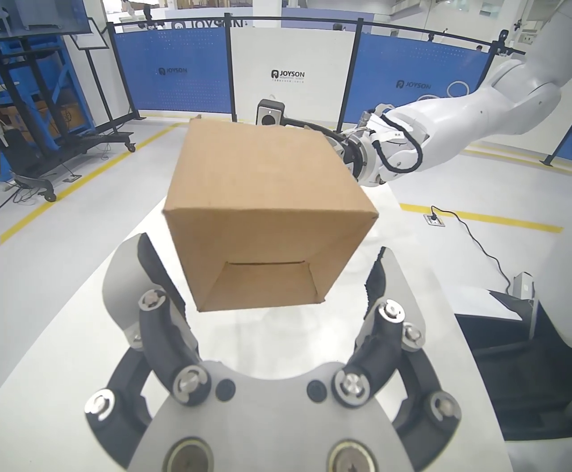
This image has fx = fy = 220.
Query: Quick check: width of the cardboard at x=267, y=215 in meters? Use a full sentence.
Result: Side to side, the width of the cardboard at x=267, y=215 is about 0.081 m.
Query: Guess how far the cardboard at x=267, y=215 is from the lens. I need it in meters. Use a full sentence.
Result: From the lens, the cardboard at x=267, y=215 is about 0.078 m away.
